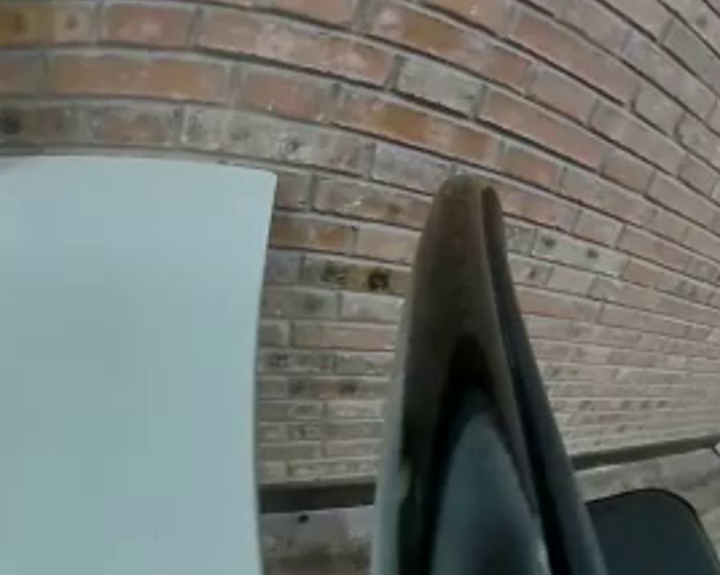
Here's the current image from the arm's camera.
depth to the spot at pixel (x=678, y=135):
582 millimetres
depth of the spot at pixel (x=654, y=412):
1025 millimetres
camera depth of the spot at pixel (x=428, y=116):
560 millimetres
3D dist the spot at pixel (x=428, y=116) to the spot at pixel (x=286, y=380):
480 millimetres
